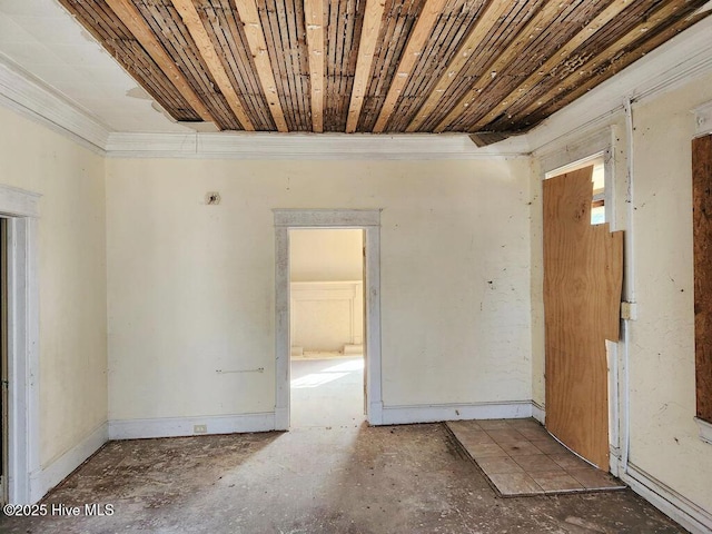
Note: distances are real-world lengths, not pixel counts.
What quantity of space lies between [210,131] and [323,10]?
75.0 inches

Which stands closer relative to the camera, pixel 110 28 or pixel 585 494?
pixel 110 28

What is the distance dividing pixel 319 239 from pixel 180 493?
196 inches

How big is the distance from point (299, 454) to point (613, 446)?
2.29 m

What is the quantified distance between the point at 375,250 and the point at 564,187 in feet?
5.45

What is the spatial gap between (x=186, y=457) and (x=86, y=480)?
25.6 inches

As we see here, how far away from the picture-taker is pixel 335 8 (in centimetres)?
175

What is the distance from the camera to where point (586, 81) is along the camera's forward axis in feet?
8.28

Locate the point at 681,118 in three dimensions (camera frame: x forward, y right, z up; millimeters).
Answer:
(2141, 1843, 841)

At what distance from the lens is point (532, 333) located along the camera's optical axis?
363cm

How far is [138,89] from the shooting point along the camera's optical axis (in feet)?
8.22

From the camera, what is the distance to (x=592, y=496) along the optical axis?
243 cm

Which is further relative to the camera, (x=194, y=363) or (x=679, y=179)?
(x=194, y=363)

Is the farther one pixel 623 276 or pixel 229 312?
pixel 229 312

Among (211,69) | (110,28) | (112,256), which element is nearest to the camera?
(110,28)

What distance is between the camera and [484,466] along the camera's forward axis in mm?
2773

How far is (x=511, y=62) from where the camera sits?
7.35ft

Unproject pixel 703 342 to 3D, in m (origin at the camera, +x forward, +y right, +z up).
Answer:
(1.99, 1.83, -0.40)

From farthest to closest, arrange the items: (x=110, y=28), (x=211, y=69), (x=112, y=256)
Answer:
(x=112, y=256) > (x=211, y=69) > (x=110, y=28)

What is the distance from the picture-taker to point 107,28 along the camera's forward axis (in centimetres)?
188

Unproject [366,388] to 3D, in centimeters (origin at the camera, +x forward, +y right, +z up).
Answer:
(358, 10, -115)

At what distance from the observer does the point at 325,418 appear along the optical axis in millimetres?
3709

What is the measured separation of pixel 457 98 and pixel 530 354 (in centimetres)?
244
